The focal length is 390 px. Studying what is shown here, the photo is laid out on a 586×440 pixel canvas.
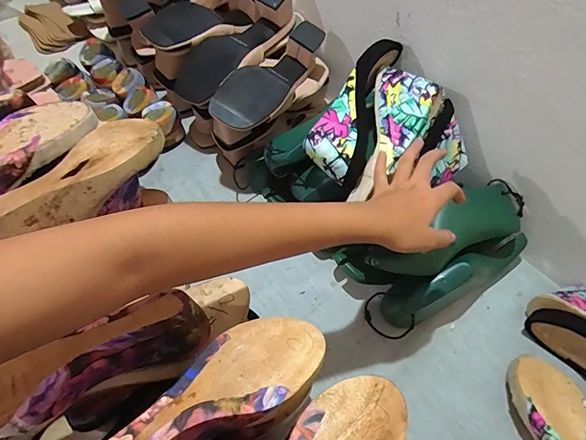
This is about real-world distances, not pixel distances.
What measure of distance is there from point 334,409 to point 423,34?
47.5cm

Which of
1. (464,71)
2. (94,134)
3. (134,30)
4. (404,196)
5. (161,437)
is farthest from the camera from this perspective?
(134,30)

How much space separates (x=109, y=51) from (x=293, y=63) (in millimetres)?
377

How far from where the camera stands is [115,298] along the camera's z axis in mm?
274

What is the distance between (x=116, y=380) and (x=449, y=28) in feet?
1.786

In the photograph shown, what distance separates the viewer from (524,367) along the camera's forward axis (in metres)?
0.505

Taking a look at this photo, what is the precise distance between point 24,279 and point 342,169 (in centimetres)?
34.5

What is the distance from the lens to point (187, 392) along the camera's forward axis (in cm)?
31.4

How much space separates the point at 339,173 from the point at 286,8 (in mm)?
343

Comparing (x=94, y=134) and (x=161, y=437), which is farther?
(x=94, y=134)

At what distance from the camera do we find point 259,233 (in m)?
0.315

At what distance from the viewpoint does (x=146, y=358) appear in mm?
361

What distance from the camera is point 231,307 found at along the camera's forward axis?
439mm

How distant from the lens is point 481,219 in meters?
0.518

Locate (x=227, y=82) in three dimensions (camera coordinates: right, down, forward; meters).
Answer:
(-0.096, -0.202, 0.576)

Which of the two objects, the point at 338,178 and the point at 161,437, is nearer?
the point at 161,437

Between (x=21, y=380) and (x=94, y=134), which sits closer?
(x=21, y=380)

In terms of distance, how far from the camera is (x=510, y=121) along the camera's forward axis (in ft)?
1.674

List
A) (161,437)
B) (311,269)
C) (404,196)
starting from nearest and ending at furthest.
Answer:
(161,437) < (404,196) < (311,269)

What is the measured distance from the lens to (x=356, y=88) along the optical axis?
521 millimetres

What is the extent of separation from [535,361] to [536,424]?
0.083m

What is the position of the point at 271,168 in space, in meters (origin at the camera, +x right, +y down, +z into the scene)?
(-0.032, -0.077, 0.577)

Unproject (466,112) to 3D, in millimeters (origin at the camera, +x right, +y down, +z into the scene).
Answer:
(242, -150, 545)
